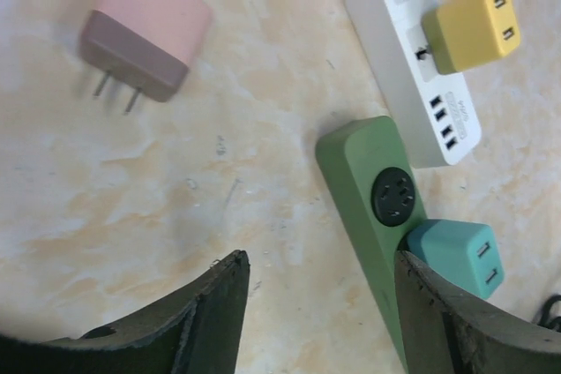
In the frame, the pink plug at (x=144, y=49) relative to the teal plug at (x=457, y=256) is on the left.
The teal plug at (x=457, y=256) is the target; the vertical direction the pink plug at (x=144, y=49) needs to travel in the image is down.
